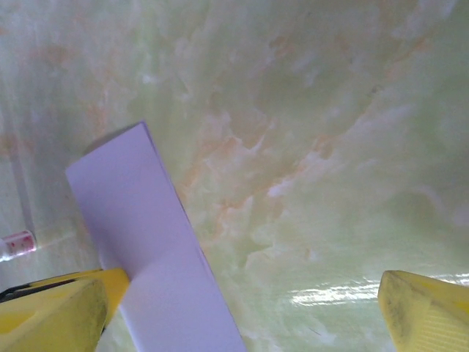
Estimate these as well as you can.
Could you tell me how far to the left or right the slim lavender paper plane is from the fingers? 0.046 m to the left
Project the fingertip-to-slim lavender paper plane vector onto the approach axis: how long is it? 0.076 m
